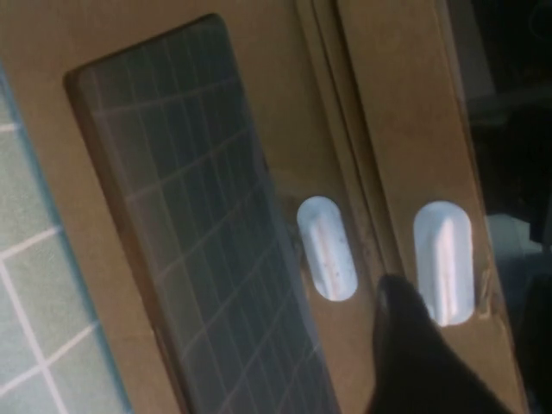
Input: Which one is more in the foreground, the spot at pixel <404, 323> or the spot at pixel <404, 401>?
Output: The spot at pixel <404, 401>
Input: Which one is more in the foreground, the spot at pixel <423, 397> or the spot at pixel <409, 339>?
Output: The spot at pixel <423, 397>
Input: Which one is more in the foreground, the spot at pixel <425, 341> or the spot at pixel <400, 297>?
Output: The spot at pixel <425, 341>
